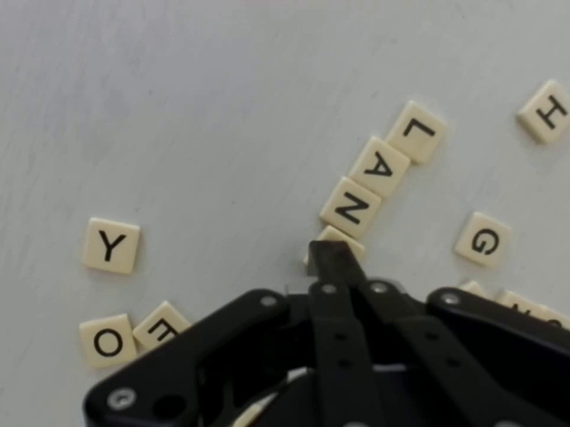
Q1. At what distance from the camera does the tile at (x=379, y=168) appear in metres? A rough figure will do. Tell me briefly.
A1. Estimated at 0.18 m.

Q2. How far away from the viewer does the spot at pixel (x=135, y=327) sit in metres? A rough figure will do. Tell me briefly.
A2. I'd say 0.17 m.

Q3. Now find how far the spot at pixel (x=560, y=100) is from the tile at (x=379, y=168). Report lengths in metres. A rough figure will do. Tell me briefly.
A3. About 0.08 m apart.

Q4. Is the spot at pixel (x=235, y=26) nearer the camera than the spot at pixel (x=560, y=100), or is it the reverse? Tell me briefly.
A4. It looks like the spot at pixel (x=235, y=26) is nearer.

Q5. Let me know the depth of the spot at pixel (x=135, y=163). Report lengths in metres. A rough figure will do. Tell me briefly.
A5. Somewhere near 0.16 m.

